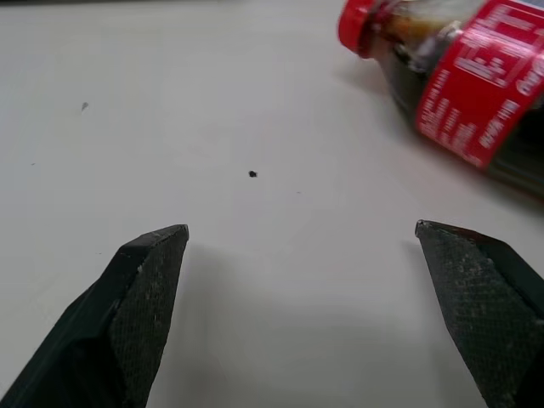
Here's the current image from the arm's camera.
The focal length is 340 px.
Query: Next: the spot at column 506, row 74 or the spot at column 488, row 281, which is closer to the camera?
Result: the spot at column 488, row 281
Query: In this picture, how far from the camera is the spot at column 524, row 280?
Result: about 6.3 centimeters
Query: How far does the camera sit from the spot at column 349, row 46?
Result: about 14.5 centimeters
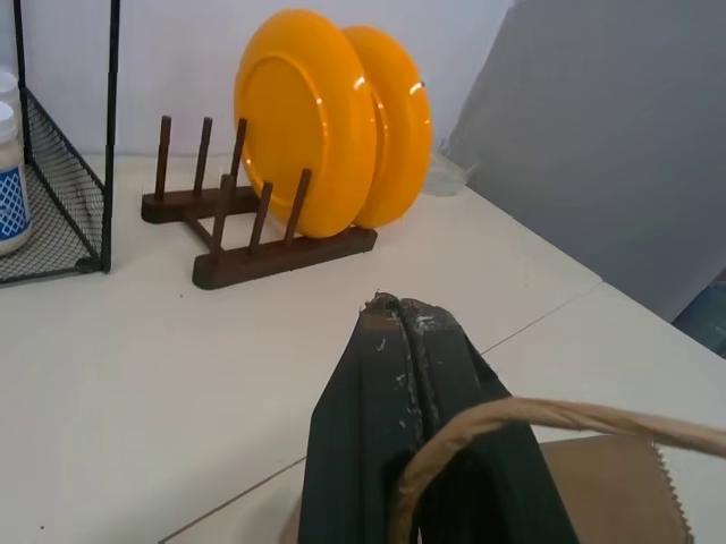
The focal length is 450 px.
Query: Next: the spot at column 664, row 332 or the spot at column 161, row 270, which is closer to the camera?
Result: the spot at column 161, row 270
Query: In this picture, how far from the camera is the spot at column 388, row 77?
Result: about 38.0 centimeters
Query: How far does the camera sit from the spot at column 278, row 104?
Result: about 38.5 centimeters
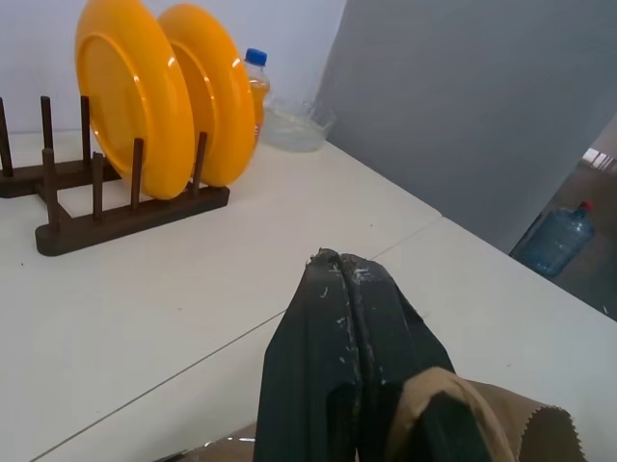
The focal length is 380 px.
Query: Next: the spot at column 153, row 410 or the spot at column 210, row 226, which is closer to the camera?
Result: the spot at column 153, row 410
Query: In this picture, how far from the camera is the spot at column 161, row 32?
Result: about 30.6 centimeters
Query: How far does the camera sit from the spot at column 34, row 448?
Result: about 22.3 centimeters
